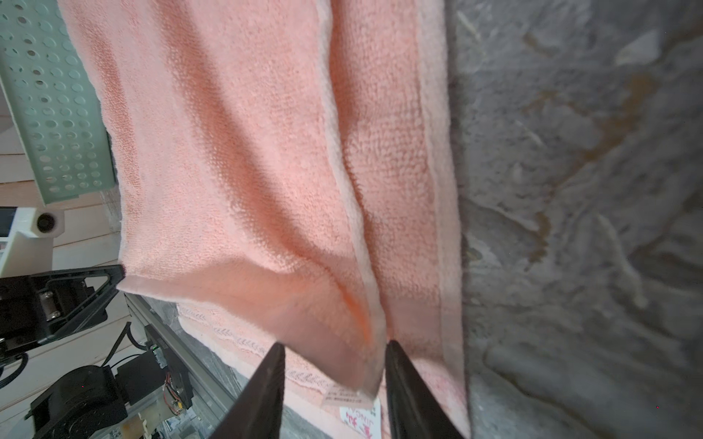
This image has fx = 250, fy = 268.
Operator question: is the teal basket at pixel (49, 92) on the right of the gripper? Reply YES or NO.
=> NO
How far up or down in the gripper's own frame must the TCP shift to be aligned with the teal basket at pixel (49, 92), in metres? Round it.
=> 0.08 metres up
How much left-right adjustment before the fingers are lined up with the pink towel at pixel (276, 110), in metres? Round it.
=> 0.02 metres to the left
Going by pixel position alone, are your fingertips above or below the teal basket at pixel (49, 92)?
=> below
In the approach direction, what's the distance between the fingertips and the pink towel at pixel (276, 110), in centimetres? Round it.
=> 5 centimetres
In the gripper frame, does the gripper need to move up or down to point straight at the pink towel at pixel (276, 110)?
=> up
